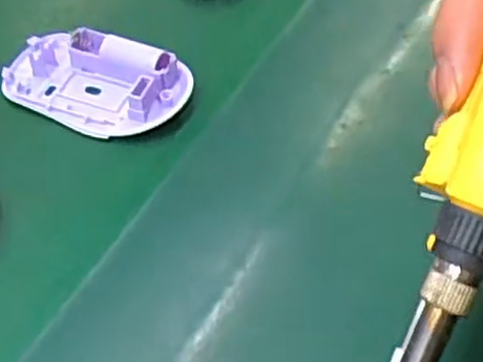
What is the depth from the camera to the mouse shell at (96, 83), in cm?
35.0
